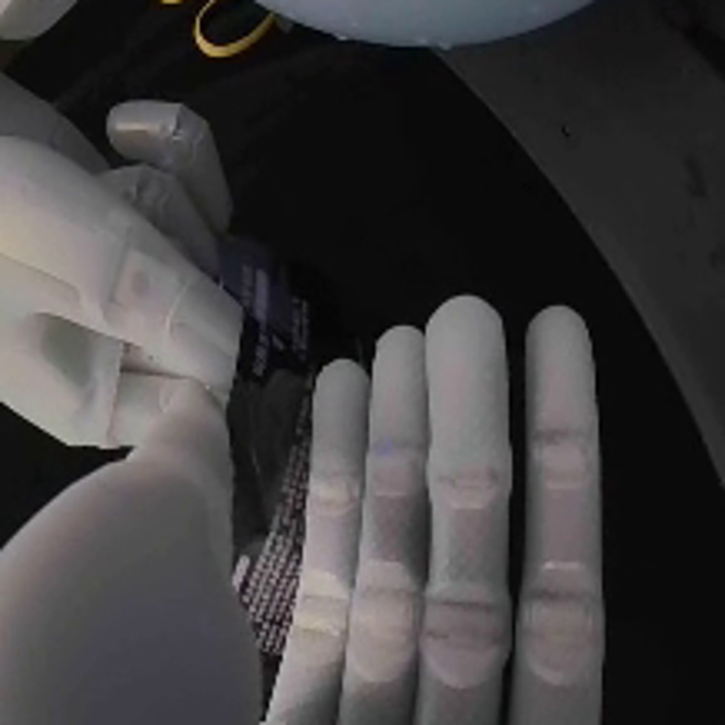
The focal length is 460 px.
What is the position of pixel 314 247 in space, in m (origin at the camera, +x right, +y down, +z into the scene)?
(-0.068, -0.137, 0.677)

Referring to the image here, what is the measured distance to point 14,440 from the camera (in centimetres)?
68.3

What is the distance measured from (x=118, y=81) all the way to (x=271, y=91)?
415 mm

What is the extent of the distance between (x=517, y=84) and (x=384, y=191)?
41.4 cm

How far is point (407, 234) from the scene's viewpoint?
660 millimetres

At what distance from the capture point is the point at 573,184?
0.275 meters

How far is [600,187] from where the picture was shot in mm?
252

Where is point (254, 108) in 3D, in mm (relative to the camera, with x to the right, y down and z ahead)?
(-178, -385, 800)

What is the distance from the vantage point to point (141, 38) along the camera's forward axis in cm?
94.1

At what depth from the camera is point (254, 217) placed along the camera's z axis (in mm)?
716

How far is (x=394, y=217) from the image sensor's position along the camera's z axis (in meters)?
0.671

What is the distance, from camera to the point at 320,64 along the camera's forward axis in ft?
2.658

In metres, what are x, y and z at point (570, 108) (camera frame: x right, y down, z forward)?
(0.123, -0.122, 0.249)

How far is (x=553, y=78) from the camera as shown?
0.250 metres

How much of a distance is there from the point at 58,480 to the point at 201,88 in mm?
677

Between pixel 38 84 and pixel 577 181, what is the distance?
1.150 meters

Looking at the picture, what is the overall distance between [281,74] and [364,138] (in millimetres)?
224
